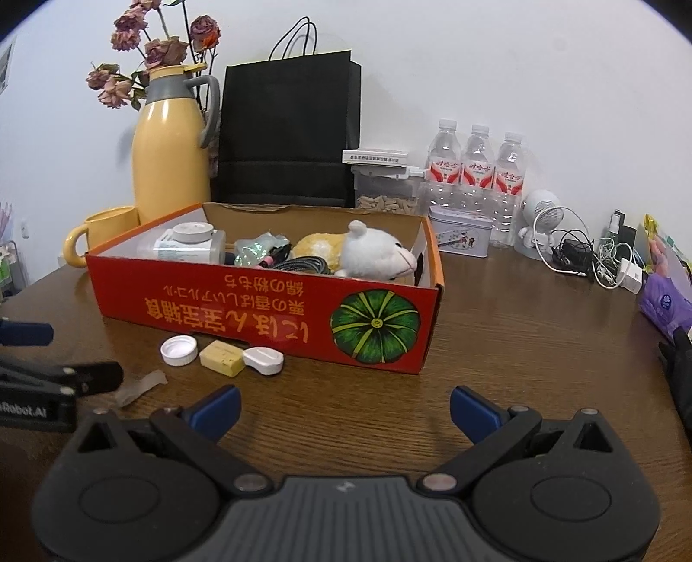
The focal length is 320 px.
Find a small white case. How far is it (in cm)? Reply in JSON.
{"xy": [264, 361], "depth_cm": 21.4}
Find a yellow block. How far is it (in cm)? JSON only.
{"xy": [222, 357], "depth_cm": 21.6}
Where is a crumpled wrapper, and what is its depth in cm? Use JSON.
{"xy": [141, 387], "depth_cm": 19.1}
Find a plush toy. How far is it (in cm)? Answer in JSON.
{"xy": [368, 253], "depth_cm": 24.7}
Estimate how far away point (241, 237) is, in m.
0.448
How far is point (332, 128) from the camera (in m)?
0.463
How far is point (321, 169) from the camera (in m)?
0.499
